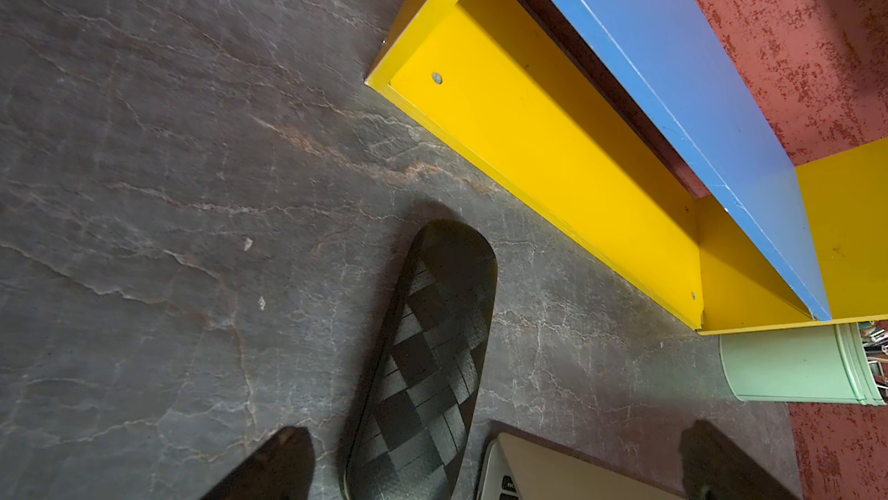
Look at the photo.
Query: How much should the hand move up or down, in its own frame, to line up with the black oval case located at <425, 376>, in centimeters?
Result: down by 7.0 centimetres
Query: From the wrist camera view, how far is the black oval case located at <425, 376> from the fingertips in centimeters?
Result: 11.6 centimetres
